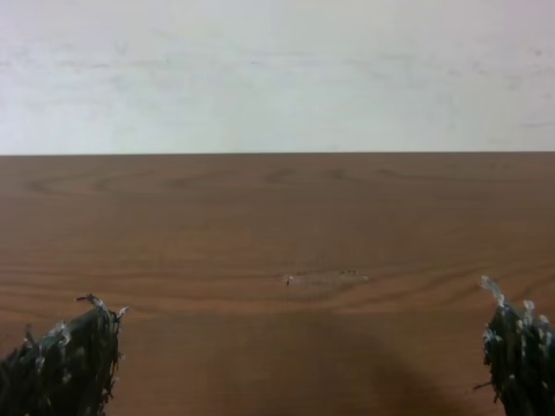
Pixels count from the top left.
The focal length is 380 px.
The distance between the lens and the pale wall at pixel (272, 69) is 55 centimetres.
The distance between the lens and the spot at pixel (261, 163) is 58 centimetres.
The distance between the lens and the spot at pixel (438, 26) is 52 centimetres.
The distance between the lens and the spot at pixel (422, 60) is 54 centimetres.
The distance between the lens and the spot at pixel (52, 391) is 7 centimetres.
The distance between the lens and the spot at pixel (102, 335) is 9 centimetres.
